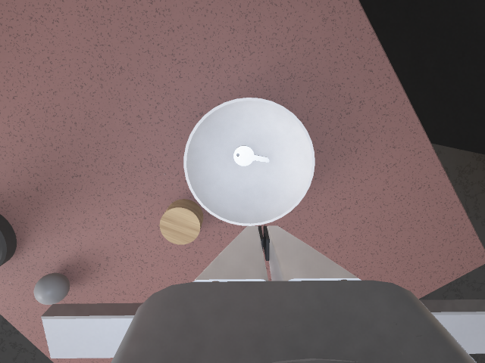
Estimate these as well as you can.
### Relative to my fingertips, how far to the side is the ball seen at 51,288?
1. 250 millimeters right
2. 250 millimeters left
2. 250 millimeters left

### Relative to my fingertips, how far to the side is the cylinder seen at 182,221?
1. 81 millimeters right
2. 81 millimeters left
2. 81 millimeters left

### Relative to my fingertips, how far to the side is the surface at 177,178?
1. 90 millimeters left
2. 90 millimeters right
1. 90 millimeters left

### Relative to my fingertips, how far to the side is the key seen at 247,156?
2 millimeters left.

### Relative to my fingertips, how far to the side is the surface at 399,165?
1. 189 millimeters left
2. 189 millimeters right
2. 189 millimeters right

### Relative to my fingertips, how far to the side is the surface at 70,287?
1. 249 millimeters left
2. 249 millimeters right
1. 249 millimeters left

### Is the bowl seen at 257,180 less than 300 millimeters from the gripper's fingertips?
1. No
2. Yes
2. Yes

